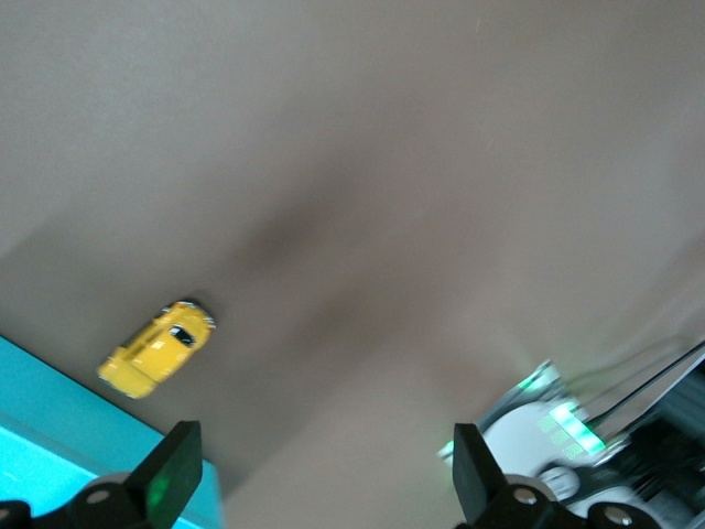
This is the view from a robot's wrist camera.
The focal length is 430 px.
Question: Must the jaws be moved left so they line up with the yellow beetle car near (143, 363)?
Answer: yes

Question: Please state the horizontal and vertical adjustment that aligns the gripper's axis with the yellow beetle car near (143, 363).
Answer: left: 7.0 inches, down: 1.6 inches

